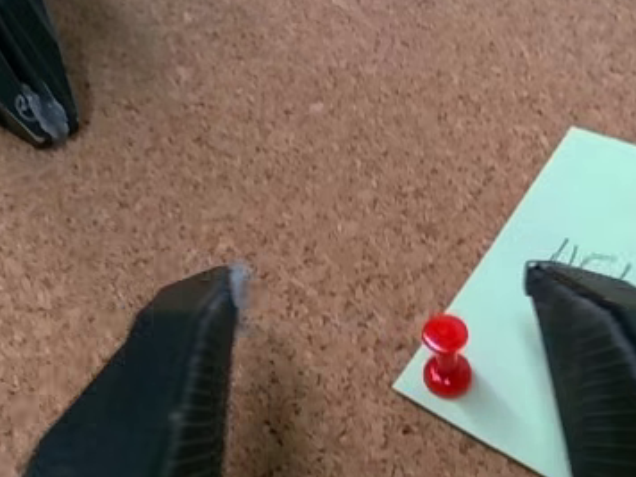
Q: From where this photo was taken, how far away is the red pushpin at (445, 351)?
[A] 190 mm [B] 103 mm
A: B
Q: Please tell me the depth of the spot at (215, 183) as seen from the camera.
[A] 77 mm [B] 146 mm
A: B
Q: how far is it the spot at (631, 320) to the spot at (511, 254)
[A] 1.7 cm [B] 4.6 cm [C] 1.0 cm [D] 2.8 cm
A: B
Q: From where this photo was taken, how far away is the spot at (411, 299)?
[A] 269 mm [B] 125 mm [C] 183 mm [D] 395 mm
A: B
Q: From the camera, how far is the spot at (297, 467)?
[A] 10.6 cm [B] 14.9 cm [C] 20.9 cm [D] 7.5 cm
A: A
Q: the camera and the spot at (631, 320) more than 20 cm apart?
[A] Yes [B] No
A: B
